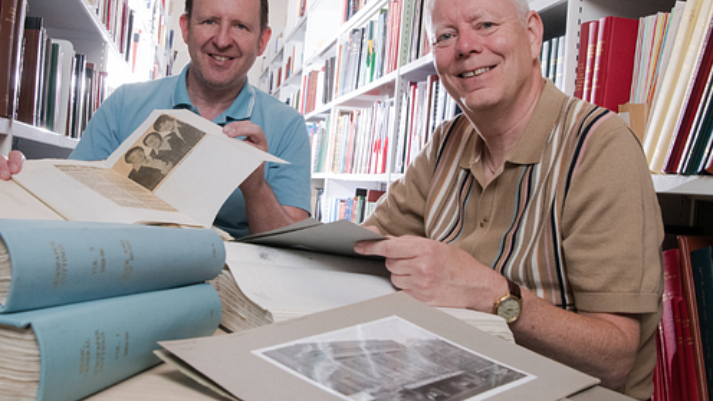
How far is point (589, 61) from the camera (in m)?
1.271
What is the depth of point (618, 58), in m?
1.214
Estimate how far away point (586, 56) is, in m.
1.308
